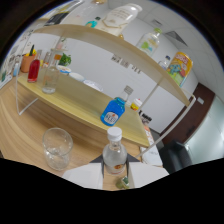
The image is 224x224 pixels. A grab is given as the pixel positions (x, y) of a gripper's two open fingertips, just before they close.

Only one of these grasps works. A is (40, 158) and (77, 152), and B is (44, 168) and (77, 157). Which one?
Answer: A

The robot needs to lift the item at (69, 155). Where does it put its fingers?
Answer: [[37, 144], [75, 150]]

